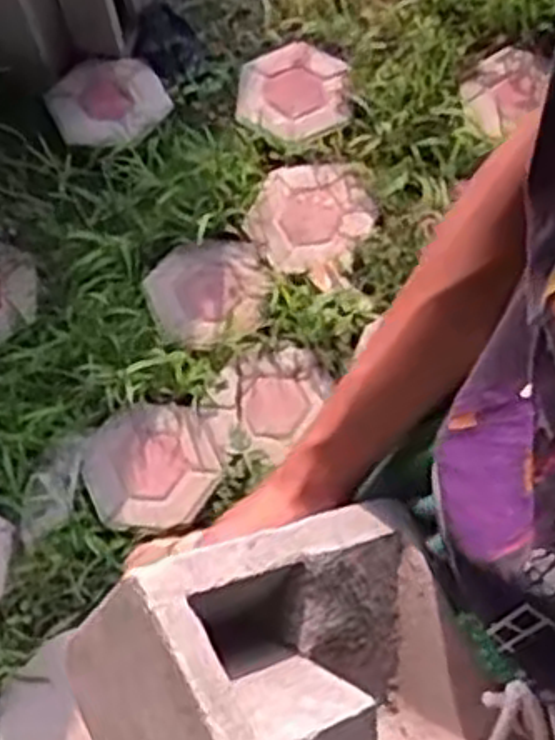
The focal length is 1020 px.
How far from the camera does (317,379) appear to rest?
1562mm

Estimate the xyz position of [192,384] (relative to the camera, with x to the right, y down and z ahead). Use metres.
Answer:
(-0.131, 0.022, 1.559)

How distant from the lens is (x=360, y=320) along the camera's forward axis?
159.0cm

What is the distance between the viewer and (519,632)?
412 millimetres

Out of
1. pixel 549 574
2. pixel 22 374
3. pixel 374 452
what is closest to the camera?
pixel 549 574

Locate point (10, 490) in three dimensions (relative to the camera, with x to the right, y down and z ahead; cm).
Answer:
(-39.8, 18.0, 150.3)

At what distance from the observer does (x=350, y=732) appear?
486mm

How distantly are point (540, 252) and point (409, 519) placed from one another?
0.26 meters

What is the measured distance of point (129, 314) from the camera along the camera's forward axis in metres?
1.56

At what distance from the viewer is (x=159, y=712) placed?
0.47 m

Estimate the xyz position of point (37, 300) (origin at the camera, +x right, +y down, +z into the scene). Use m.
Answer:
(-0.375, -0.108, 1.580)

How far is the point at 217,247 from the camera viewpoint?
5.400 feet

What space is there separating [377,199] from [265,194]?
0.600 feet

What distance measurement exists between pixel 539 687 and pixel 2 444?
1.21 metres

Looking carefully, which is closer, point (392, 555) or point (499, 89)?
point (392, 555)

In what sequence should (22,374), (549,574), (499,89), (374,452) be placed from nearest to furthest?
(549,574)
(374,452)
(22,374)
(499,89)

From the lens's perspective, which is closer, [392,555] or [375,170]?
[392,555]

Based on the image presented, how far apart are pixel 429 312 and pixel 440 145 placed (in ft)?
3.92

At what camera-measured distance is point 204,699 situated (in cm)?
45.0

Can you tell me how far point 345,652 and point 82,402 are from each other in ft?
3.44

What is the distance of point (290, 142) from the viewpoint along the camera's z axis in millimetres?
1711

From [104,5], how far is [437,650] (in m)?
1.48
